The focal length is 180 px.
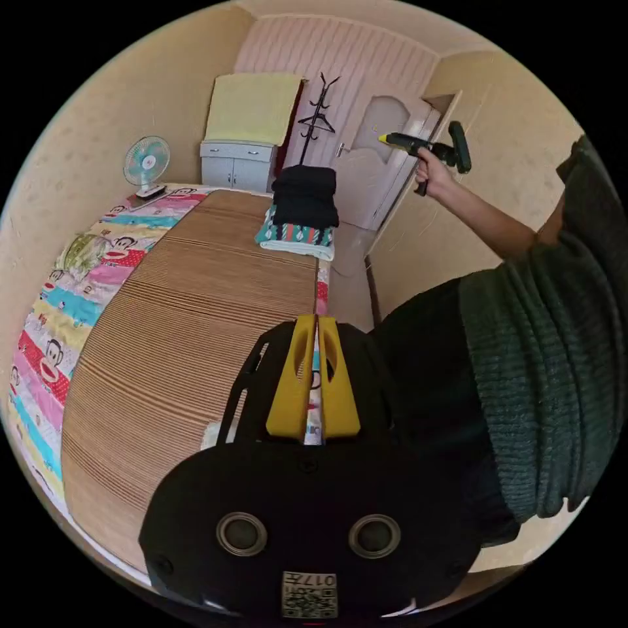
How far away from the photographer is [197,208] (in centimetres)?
84.6

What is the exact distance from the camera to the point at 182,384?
1.398ft

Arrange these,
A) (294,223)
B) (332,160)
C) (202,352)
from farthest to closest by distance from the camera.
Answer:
(332,160) → (294,223) → (202,352)

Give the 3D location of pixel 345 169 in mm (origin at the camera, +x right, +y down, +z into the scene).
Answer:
(375, -1945, 1920)

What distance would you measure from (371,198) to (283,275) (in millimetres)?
2379

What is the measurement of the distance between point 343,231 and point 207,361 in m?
2.47

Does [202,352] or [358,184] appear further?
[358,184]

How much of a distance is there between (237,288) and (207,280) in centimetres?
12.8

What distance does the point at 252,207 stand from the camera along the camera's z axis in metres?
0.97

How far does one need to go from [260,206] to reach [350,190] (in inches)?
71.36

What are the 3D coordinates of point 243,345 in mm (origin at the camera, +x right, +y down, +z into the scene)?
(-227, 79, 541)

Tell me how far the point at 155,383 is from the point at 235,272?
1.622ft

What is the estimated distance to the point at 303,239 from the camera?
79.3cm

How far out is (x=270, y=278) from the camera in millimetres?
715

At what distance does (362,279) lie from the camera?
194.9 centimetres

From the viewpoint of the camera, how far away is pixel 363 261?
2135 mm

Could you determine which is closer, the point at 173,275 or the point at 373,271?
the point at 173,275

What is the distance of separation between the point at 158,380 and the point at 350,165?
9.082ft

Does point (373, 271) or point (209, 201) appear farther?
point (373, 271)

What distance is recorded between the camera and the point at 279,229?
2.422ft

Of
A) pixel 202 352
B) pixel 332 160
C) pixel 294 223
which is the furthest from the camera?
pixel 332 160

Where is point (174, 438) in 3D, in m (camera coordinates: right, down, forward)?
(-0.380, 0.319, 0.342)

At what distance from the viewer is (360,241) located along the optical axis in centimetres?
241.6
